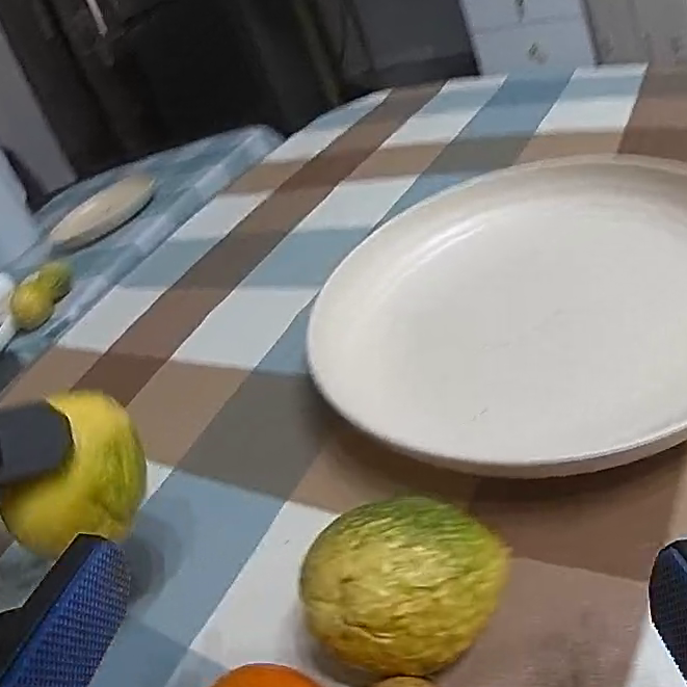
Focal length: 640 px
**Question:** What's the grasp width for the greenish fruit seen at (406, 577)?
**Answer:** 4.3cm

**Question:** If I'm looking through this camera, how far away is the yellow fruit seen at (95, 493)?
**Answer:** 16.3cm

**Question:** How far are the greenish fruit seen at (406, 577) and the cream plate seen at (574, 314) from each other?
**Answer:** 13.1cm

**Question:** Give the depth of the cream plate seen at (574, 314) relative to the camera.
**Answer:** 22.6cm

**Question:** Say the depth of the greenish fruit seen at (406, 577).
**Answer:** 13.1cm

